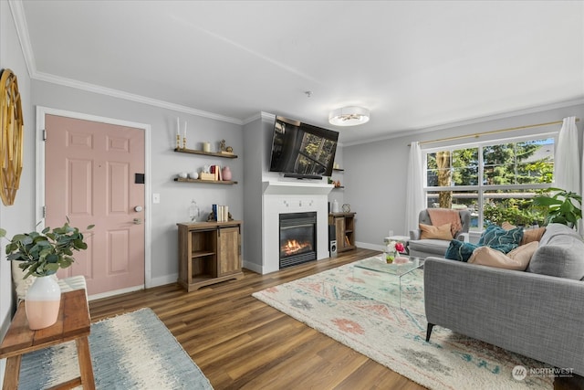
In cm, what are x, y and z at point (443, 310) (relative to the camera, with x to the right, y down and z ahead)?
(113, 86, 193)

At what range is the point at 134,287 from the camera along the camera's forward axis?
3.20m

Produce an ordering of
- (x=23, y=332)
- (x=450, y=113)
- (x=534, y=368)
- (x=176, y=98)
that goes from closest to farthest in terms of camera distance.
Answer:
(x=23, y=332) < (x=534, y=368) < (x=176, y=98) < (x=450, y=113)

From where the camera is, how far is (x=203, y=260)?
147 inches

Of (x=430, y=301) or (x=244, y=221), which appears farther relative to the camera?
(x=244, y=221)

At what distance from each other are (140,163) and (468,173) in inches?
199

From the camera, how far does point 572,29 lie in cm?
197

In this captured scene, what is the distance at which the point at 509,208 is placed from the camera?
13.2 feet

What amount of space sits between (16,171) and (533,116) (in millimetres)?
5779

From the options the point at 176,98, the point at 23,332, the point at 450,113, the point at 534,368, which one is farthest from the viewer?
the point at 450,113

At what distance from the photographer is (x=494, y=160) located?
4195 millimetres

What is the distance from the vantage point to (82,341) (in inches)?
50.9

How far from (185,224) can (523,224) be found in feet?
15.9

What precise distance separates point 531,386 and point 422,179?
3.74m

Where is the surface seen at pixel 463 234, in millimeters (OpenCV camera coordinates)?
(2524, 579, 3838)

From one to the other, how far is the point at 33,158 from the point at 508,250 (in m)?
4.60

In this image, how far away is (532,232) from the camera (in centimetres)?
266

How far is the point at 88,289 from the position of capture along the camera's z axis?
289cm

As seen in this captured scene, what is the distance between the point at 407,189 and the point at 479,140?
4.42 ft

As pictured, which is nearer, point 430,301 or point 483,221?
point 430,301

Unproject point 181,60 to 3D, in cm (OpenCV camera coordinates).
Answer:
(-102, -124, 240)

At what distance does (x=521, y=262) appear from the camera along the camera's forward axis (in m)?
1.75
